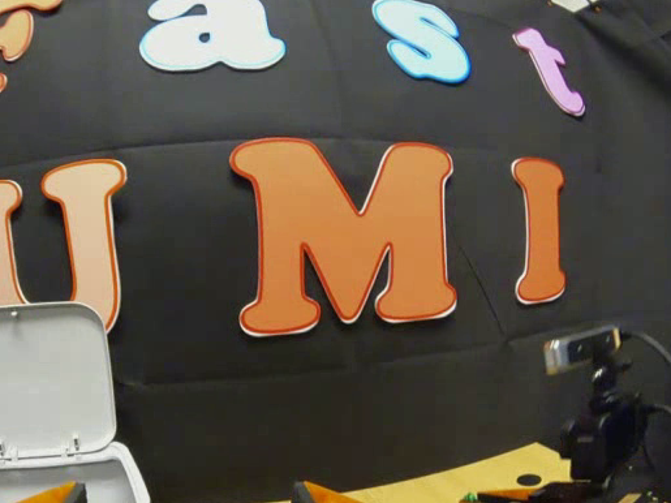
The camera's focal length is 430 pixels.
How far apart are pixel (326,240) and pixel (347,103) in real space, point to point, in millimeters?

approximately 270 millimeters

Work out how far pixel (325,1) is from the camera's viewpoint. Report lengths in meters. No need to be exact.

approximately 0.69 meters

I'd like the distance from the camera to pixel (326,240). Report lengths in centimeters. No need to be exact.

approximately 64 centimeters

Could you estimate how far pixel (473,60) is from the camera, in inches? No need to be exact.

approximately 30 inches

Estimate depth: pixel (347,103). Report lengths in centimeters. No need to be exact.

approximately 68 centimeters

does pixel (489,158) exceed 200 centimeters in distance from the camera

no

